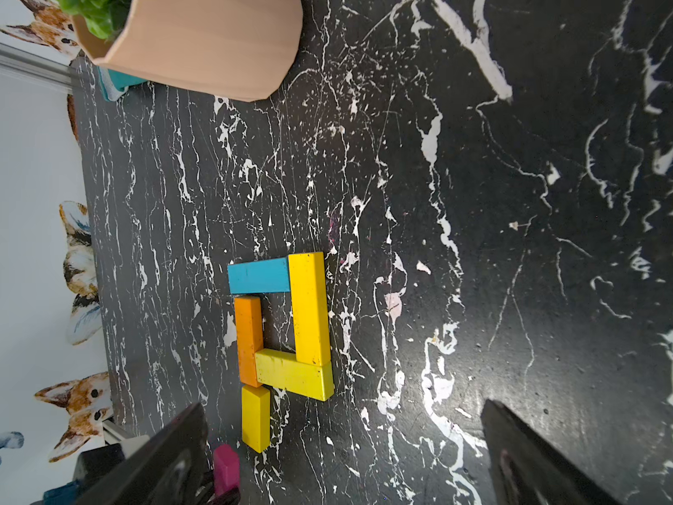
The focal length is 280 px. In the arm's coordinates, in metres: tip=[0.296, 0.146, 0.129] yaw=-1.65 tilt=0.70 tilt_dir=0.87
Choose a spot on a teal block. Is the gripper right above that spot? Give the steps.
Teal block: pixel (259, 276)
Going straight down, the gripper lands at: (447, 325)
Gap right in the picture ≈ -0.175 m
Gap up in the picture ≈ 0.018 m
Picture right, in the arm's axes = (cos(yaw), sin(yaw)) = (cos(-1.65), sin(-1.65)) = (-0.079, -0.997)
Picture up, in the arm's axes = (-sin(yaw), cos(yaw)) = (0.997, -0.079)
Move = gap right × picture right + gap up × picture up = -0.175 × (-0.079, -0.997) + 0.018 × (0.997, -0.079) = (0.032, 0.173) m
Target = tip + move = (0.296, 0.146) + (0.032, 0.173) = (0.328, 0.319) m
Distance to move = √(0.032² + 0.173²) = 0.176 m
Lined up (within 0.02 m)? 0.176 ≥ 0.02, so no
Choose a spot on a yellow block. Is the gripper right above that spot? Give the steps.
Yellow block: pixel (306, 379)
Going straight down, the gripper lands at: (447, 325)
Gap right in the picture ≈ -0.115 m
Gap up in the picture ≈ -0.063 m
Picture right, in the arm's axes = (cos(yaw), sin(yaw)) = (cos(-1.65), sin(-1.65)) = (-0.079, -0.997)
Picture up, in the arm's axes = (-sin(yaw), cos(yaw)) = (0.997, -0.079)
Move = gap right × picture right + gap up × picture up = -0.115 × (-0.079, -0.997) + (-0.063) × (0.997, -0.079) = (-0.054, 0.120) m
Target = tip + move = (0.296, 0.146) + (-0.054, 0.120) = (0.242, 0.266) m
Distance to move = √((-0.054)² + 0.120²) = 0.132 m
Lined up (within 0.02 m)? 0.132 ≥ 0.02, so no
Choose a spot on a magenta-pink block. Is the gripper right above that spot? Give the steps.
Magenta-pink block: pixel (225, 458)
Going straight down, the gripper lands at: (447, 325)
Gap right in the picture ≈ -0.203 m
Gap up in the picture ≈ -0.156 m
Picture right, in the arm's axes = (cos(yaw), sin(yaw)) = (cos(-1.65), sin(-1.65)) = (-0.079, -0.997)
Picture up, in the arm's axes = (-sin(yaw), cos(yaw)) = (0.997, -0.079)
Move = gap right × picture right + gap up × picture up = -0.203 × (-0.079, -0.997) + (-0.156) × (0.997, -0.079) = (-0.139, 0.215) m
Target = tip + move = (0.296, 0.146) + (-0.139, 0.215) = (0.157, 0.361) m
Distance to move = √((-0.139)² + 0.215²) = 0.256 m
Lined up (within 0.02 m)? 0.256 ≥ 0.02, so no
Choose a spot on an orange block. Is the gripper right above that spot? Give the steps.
Orange block: pixel (247, 304)
Going straight down, the gripper lands at: (447, 325)
Gap right in the picture ≈ -0.195 m
Gap up in the picture ≈ -0.010 m (measured in the arm's xy plane; from this camera angle, the point appears above the landing spot)
Picture right, in the arm's axes = (cos(yaw), sin(yaw)) = (cos(-1.65), sin(-1.65)) = (-0.079, -0.997)
Picture up, in the arm's axes = (-sin(yaw), cos(yaw)) = (0.997, -0.079)
Move = gap right × picture right + gap up × picture up = -0.195 × (-0.079, -0.997) + (-0.010) × (0.997, -0.079) = (0.005, 0.195) m
Target = tip + move = (0.296, 0.146) + (0.005, 0.195) = (0.301, 0.341) m
Distance to move = √(0.005² + 0.195²) = 0.195 m
Lined up (within 0.02 m)? 0.195 ≥ 0.02, so no
